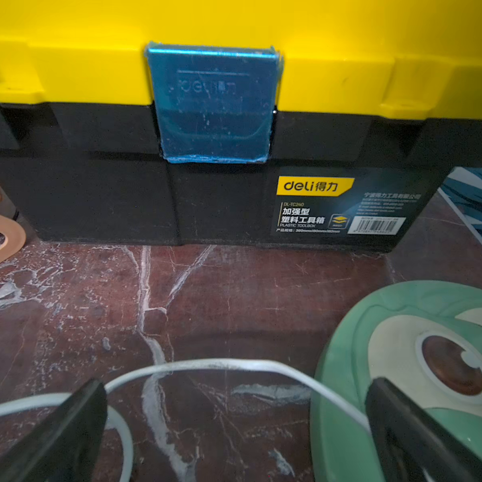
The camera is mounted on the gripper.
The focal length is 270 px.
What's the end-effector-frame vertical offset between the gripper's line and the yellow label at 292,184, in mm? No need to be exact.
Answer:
33mm up
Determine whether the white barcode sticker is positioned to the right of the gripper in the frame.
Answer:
yes
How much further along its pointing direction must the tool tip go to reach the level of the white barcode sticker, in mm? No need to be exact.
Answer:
144mm
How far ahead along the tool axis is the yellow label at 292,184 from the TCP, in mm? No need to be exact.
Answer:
129mm
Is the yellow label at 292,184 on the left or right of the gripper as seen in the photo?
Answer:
right
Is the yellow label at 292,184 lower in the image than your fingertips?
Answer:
no
